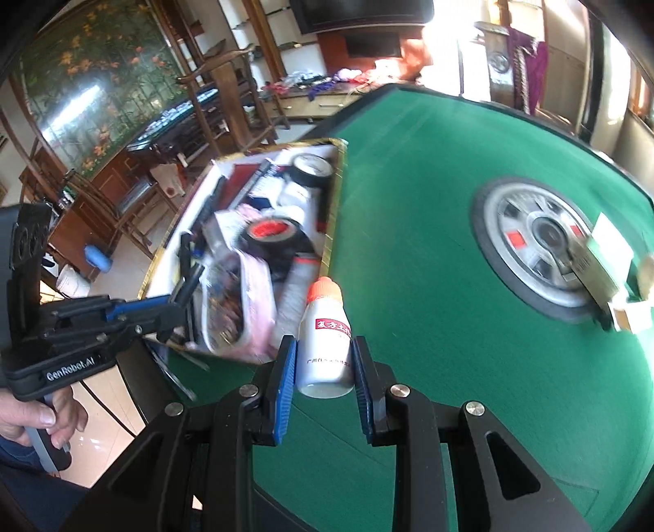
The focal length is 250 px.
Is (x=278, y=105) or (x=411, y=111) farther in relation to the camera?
(x=278, y=105)

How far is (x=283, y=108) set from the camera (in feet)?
6.850

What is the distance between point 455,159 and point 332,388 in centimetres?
37.8

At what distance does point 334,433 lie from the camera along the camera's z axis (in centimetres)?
18.0

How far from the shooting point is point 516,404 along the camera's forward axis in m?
0.149

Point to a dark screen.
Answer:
(363, 16)

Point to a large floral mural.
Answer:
[102, 94]

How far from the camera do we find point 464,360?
0.185 meters

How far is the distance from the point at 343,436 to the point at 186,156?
6.393 ft

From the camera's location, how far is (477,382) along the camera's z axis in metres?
0.172

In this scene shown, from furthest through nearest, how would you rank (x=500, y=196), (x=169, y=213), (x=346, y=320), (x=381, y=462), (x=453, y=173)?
(x=169, y=213), (x=453, y=173), (x=500, y=196), (x=381, y=462), (x=346, y=320)

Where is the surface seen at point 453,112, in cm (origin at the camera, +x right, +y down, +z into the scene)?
(28.5, -36.5, 41.1)

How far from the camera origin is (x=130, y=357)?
262 millimetres

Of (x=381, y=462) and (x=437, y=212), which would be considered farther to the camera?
(x=437, y=212)

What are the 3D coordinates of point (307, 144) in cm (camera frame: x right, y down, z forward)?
(-2.6, -20.1, 34.1)

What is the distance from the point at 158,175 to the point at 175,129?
3.166 ft

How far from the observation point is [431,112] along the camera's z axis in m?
0.422

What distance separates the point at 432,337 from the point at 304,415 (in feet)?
0.430

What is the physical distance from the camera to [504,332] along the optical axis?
18.6 centimetres
